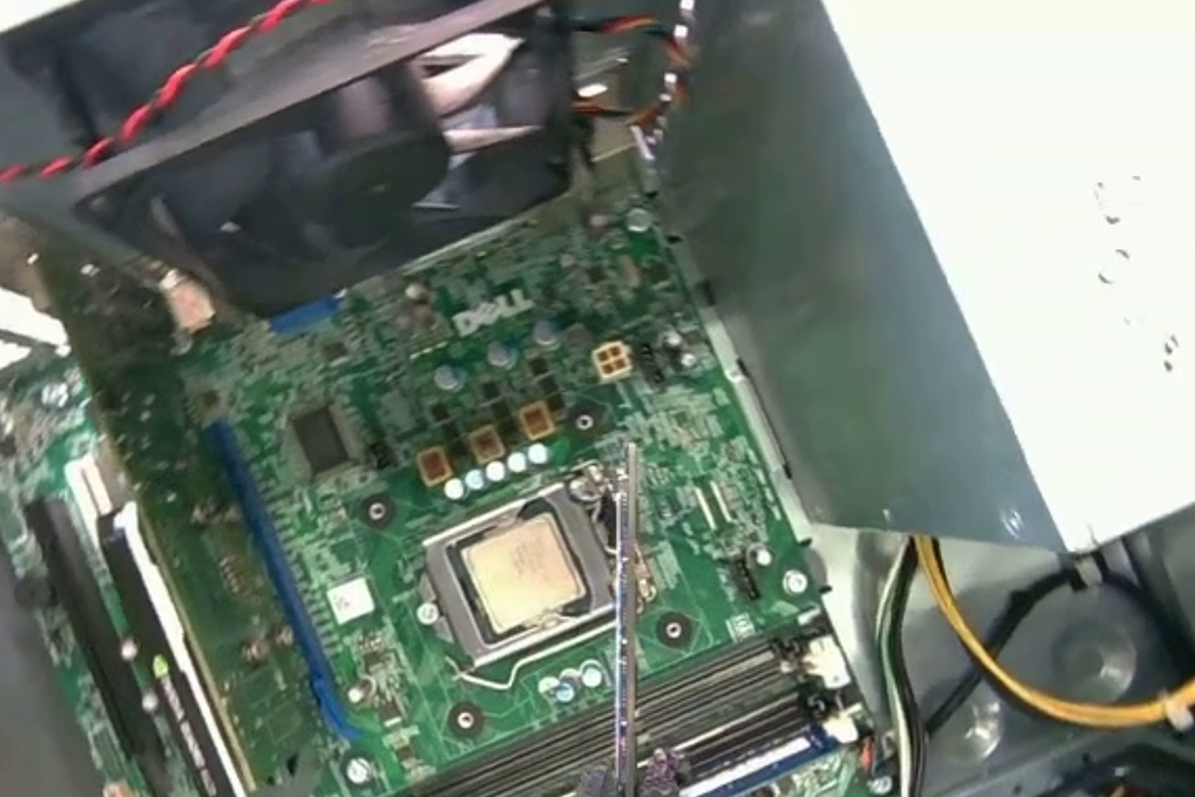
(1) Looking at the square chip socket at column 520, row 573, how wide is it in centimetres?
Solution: ~5.6cm.
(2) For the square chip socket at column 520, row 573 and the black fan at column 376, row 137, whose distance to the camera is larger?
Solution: The square chip socket.
